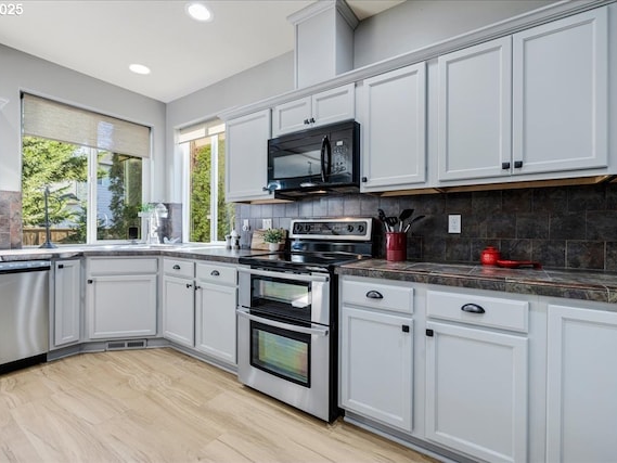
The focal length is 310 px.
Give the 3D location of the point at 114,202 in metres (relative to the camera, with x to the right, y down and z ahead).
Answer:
(-2.24, -0.34, 3.74)

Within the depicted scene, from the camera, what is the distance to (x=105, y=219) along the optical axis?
12.0 feet

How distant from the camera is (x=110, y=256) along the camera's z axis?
2.90m

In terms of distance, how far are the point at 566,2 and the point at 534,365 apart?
5.31 ft

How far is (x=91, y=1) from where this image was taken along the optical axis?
7.56 ft

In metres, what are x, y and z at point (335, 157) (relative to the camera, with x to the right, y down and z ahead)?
(0.19, -0.51, 2.16)

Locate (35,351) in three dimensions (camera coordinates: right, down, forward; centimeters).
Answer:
(-219, 97, 261)

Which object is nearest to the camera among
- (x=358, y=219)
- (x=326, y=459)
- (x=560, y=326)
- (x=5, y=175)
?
(x=560, y=326)

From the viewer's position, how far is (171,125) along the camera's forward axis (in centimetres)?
403

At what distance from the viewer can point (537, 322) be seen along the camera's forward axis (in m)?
1.26

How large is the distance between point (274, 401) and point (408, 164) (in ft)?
5.77

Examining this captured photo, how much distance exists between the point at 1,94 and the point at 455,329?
404 cm

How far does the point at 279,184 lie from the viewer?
2.51 metres

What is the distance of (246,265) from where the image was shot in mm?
2215

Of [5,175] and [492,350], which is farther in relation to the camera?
[5,175]

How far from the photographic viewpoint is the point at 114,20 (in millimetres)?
2514

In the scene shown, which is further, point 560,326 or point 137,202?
point 137,202

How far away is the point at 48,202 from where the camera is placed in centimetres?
322

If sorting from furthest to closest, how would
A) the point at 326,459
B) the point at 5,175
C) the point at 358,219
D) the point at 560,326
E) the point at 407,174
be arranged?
the point at 5,175
the point at 358,219
the point at 407,174
the point at 326,459
the point at 560,326

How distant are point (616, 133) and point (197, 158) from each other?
12.5ft

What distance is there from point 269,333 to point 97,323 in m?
1.83

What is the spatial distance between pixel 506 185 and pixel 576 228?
16.3 inches

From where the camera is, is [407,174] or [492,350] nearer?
[492,350]
